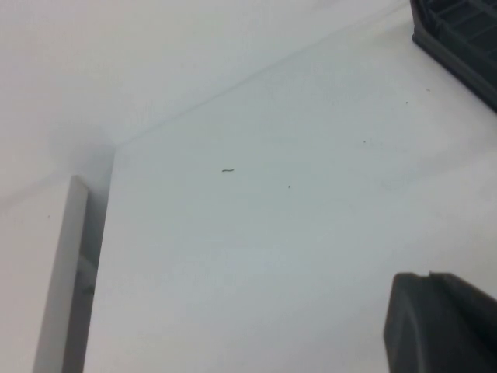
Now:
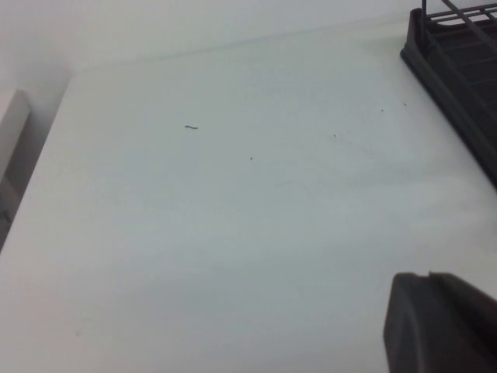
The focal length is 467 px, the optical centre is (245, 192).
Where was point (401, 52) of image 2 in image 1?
[413, 38]
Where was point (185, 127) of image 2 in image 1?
[222, 171]
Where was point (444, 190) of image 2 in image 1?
[487, 168]
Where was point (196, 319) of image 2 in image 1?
[272, 356]
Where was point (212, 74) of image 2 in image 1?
[236, 113]
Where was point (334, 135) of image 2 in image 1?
[364, 140]
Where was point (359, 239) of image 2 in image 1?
[411, 240]
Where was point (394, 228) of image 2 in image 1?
[443, 220]
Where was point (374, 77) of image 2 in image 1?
[391, 70]
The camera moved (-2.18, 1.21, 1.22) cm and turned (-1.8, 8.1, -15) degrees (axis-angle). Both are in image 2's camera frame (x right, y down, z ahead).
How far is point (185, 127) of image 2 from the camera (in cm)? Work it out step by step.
Same point in image 1: (222, 171)
Lens distortion: small
Corrected for the turn = (222, 171) rotated by (1.8, -8.1, 15) degrees = (164, 142)
Parallax in x = 164 - 185 = -21 px
Pixels from centre = 164 - 245 = -81 px
Depth = (focal length × move right - pixels from centre × move ahead) / parallax = (467 × (-2.18) - (-81) × 1.22) / (-21) = (-1018.06 - (-98.82)) / (-21) = -919.24 / (-21) = 43.8 cm
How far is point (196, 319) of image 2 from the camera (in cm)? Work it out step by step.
Same point in image 1: (272, 356)
Lens distortion: small
Corrected for the turn = (272, 356) rotated by (1.8, -8.1, 15) degrees = (165, 334)
Parallax in x = 165 - 196 = -31 px
Pixels from centre = 165 - 245 = -80 px
Depth = (focal length × move right - pixels from centre × move ahead) / parallax = (467 × (-2.18) - (-80) × 1.22) / (-31) = (-1018.06 - (-97.6)) / (-31) = -920.46 / (-31) = 29.7 cm
